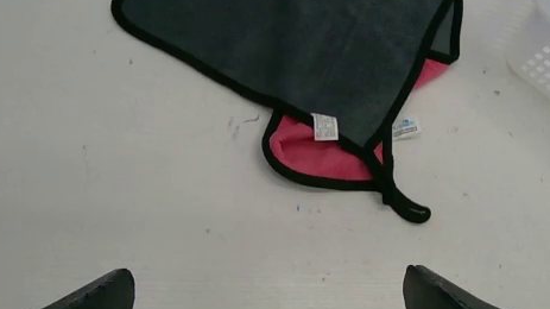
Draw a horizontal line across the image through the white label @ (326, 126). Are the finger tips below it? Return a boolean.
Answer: True
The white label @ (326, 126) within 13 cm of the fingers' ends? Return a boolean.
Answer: False
